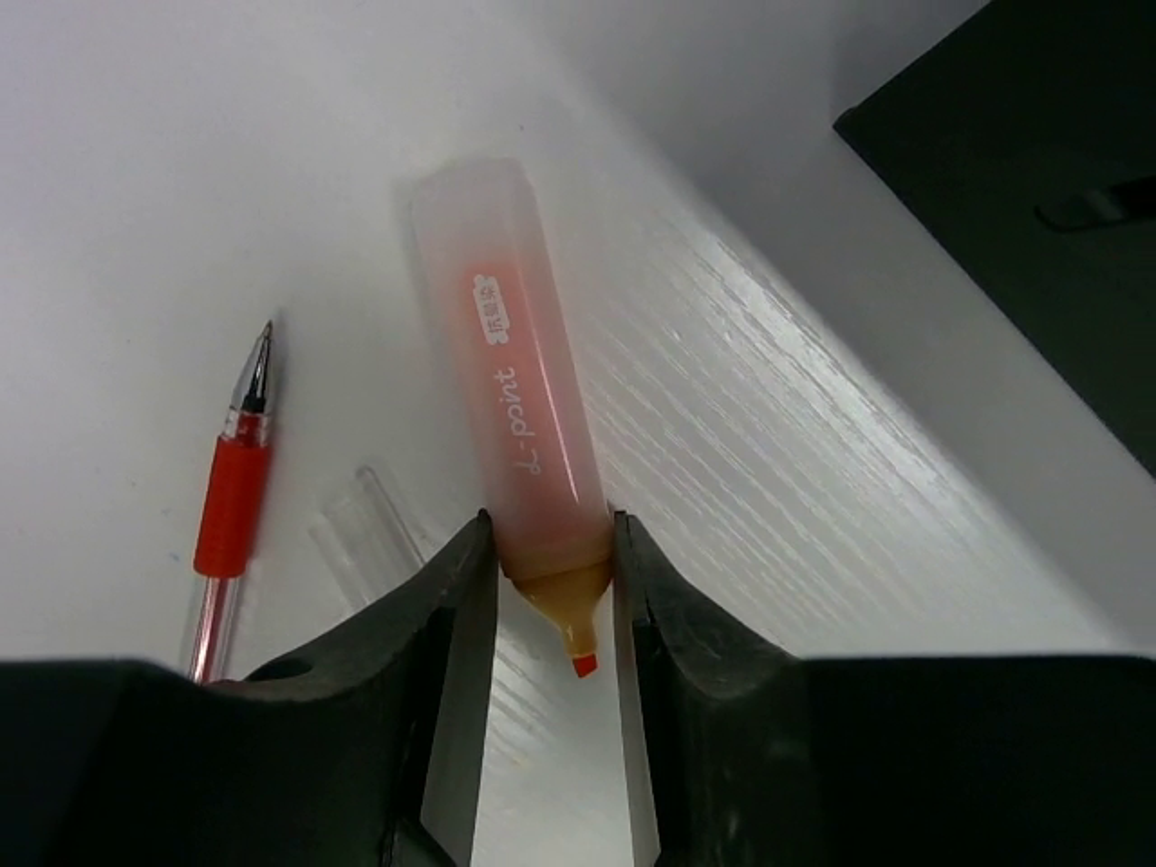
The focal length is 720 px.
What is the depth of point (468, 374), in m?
0.141
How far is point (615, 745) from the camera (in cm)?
16.6
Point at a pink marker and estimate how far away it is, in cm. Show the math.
Pixel: (475, 212)
Endpoints: (463, 166), (584, 676)
Size in pixels = √((584 - 463)² + (676 - 166)²) = 524 px
Actual size ≈ 10.9 cm
Distance = focal length · actual size / size in pixels = 720 · 10.9 / 524 = 15.0 cm
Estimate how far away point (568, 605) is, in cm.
14.5
